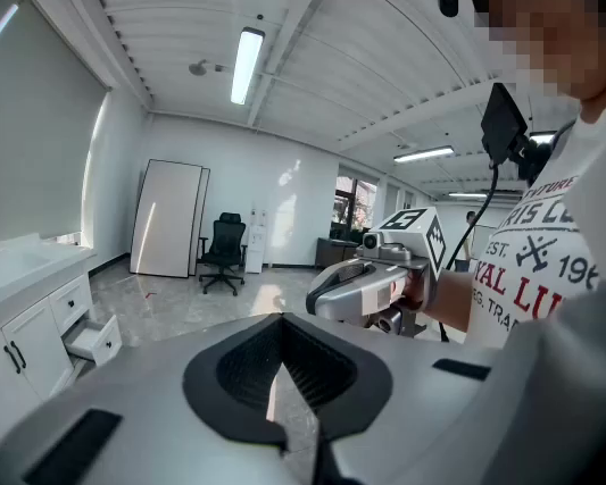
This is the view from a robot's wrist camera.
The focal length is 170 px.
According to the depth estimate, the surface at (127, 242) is 220 cm from the camera.
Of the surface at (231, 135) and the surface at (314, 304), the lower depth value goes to the surface at (314, 304).
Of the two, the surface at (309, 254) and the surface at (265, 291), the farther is the surface at (309, 254).
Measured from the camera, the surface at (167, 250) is 212 cm away.
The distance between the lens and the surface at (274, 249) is 344 cm.
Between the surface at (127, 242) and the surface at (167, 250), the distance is 114 cm.
